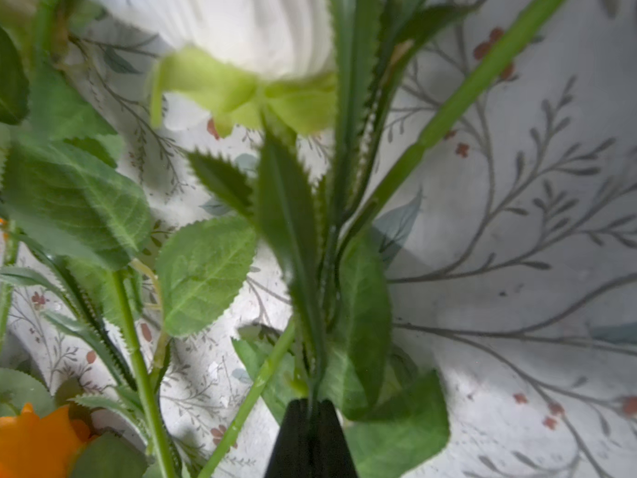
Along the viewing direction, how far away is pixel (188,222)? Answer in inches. roughly 5.3 inches
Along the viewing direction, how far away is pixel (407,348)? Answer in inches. roughly 4.4 inches
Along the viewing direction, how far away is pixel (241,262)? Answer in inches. roughly 4.3 inches
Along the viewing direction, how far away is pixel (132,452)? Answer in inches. roughly 6.9 inches
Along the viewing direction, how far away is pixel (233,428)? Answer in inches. roughly 5.6 inches
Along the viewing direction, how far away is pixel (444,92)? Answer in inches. roughly 3.7 inches
